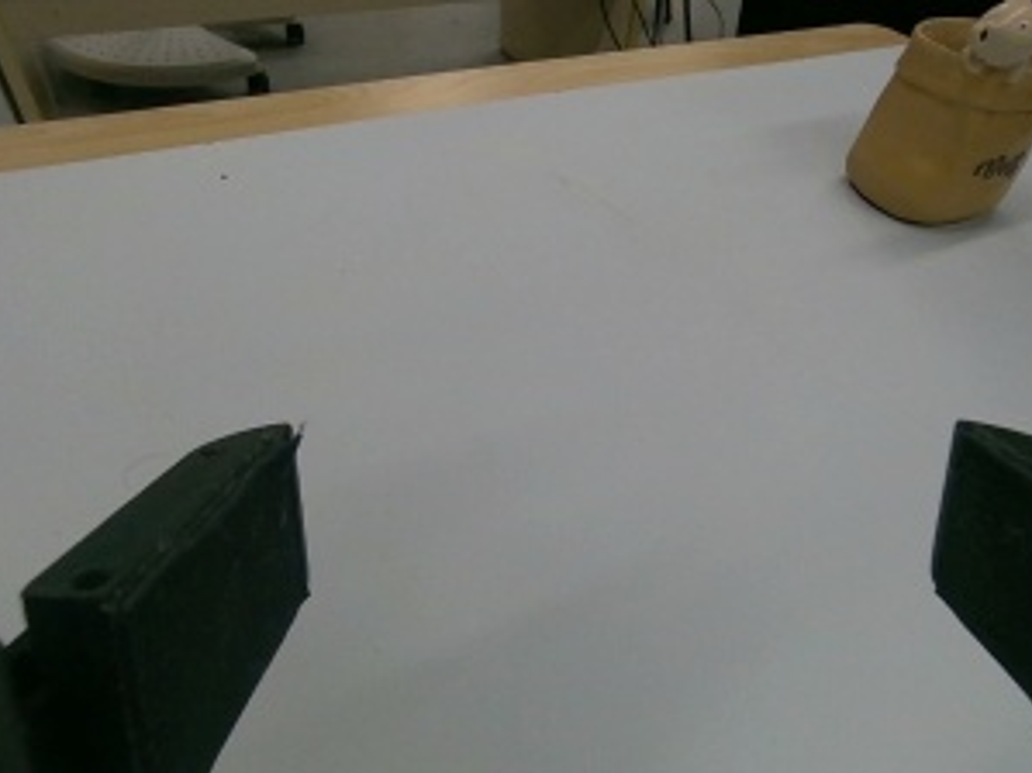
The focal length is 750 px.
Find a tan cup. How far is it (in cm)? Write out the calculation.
Location: (940, 150)
Edge pixels: (891, 82), (1027, 156)
Span in pixels = √((1027 - 891)² + (156 - 82)²) = 155 px
True span ≈ 7.4 cm
Distance from the camera = focal length × true span / span in pixels = 750 × 7.4 / 155 = 35.8 cm
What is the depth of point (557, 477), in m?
0.239
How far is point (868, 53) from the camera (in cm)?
55.4
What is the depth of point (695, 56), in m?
0.568
